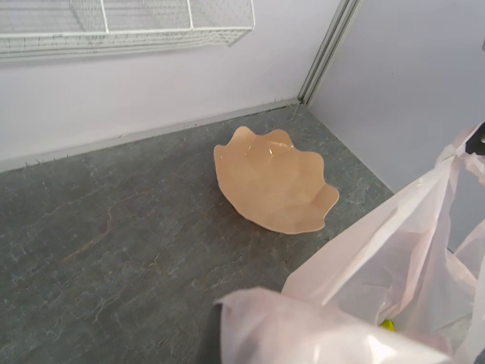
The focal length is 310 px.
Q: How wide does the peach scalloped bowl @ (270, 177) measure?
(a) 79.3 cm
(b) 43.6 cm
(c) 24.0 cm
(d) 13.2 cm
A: c
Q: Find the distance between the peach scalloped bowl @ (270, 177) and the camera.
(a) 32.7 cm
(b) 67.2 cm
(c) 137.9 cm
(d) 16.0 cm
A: b
